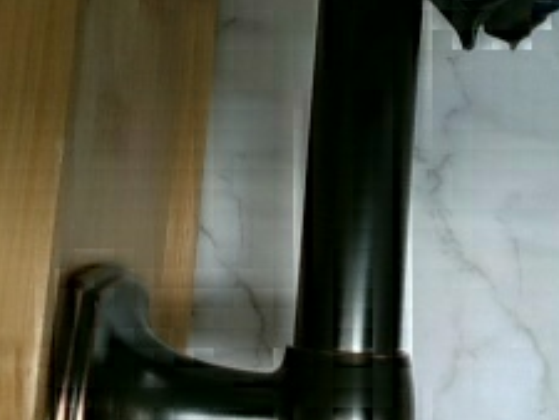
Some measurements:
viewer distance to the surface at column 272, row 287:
22.3 cm.
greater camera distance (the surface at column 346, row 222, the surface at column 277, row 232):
The surface at column 277, row 232.
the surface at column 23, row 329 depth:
11.0 cm.
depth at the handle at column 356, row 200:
12.4 cm.
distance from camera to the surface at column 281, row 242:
22.4 cm.
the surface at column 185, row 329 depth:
21.8 cm.
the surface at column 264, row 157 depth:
22.6 cm.
